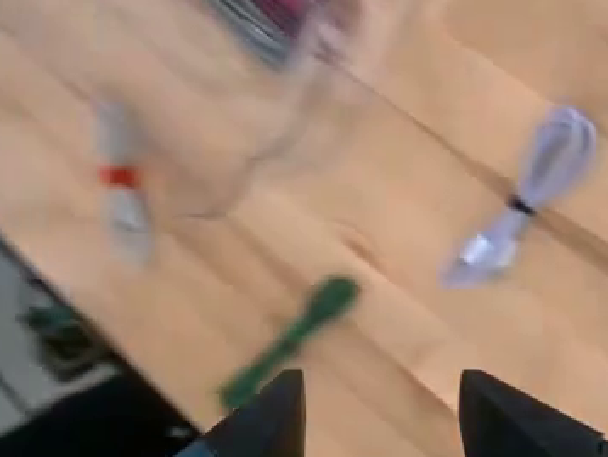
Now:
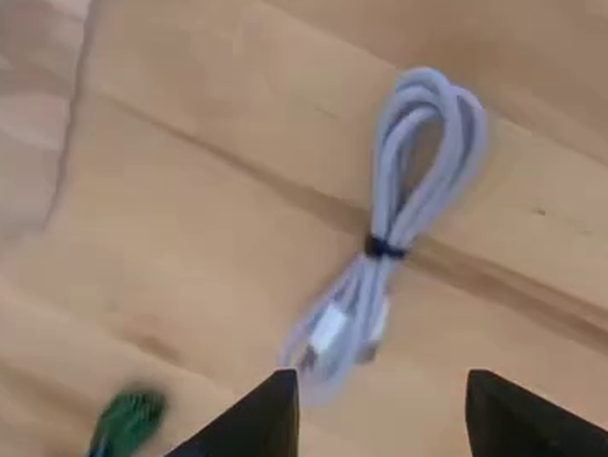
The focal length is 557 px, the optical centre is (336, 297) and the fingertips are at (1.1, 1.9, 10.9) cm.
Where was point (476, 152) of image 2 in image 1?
[587, 157]
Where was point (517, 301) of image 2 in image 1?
[599, 260]
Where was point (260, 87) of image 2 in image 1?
[469, 103]
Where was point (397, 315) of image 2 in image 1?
[520, 256]
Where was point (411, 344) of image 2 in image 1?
[526, 279]
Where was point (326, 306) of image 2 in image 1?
[476, 235]
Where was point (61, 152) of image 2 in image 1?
[349, 126]
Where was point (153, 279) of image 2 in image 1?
[376, 209]
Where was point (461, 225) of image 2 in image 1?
[571, 202]
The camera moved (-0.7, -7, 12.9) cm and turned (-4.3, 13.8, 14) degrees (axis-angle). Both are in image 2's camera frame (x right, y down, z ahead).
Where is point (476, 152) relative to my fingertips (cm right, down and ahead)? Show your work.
In image 1: (587, 157)
Lens distortion: small
Corrected for the turn = (587, 157) rotated by (4.3, -13.8, -14) degrees = (401, 84)
Disparity in x = 401 - 476 = -75 px
Pixels from centre = 401 - 336 = 65 px
Depth = (focal length · move right - pixels from centre · move ahead) / disparity = (557 · (-0.7) - 65 · 12.9) / (-75) = (-389.9 - 838.5) / (-75) = -1228.4 / (-75) = 16.4 cm
Right of the camera = (x - centre x) · depth / focal length = (476 - 336) · 16.4 / 557 = 4.1 cm
Down from the camera = (y - centre y) · depth / focal length = (152 - 297) · 16.4 / 557 = -4.3 cm
From the fingertips = (right, down, depth) - fingertips = (4.1, -4.3, 16.4) - (1.1, 1.9, 10.9) = (3.0, -6.2, 5.5) cm
Between the fingers? no
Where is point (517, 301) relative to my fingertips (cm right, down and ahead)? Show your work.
In image 1: (599, 260)
Lens distortion: small
Corrected for the turn = (599, 260) rotated by (4.3, -13.8, -14) degrees = (432, 179)
Disparity in y = 179 - 301 = -122 px
Pixels from centre = 179 - 297 = -118 px
Depth = (focal length · move down - pixels from centre · move ahead) / disparity = (557 · (-7) - (-118) · 12.9) / (-122) = (-3899 - (-1522.2)) / (-122) = -2376.8 / (-122) = 19.5 cm
Right of the camera = (x - centre x) · depth / focal length = (517 - 336) · 19.5 / 557 = 6.3 cm
Down from the camera = (y - centre y) · depth / focal length = (301 - 297) · 19.5 / 557 = 0.1 cm
From the fingertips = (right, down, depth) - fingertips = (6.3, 0.1, 19.5) - (1.1, 1.9, 10.9) = (5.2, -1.8, 8.6) cm
Between the fingers? no
